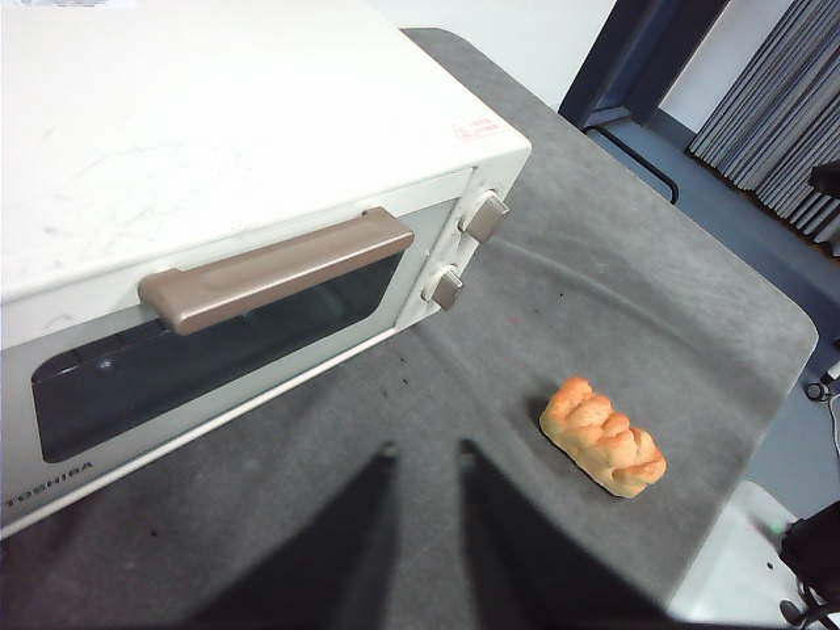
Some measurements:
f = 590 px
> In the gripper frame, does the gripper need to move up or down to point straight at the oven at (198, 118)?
up
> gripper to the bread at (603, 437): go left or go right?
right
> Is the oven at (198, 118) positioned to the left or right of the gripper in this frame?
left
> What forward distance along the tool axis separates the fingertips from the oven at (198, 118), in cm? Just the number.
20.2
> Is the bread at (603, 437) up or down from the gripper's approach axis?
down
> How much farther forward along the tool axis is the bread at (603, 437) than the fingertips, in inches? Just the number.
12.3
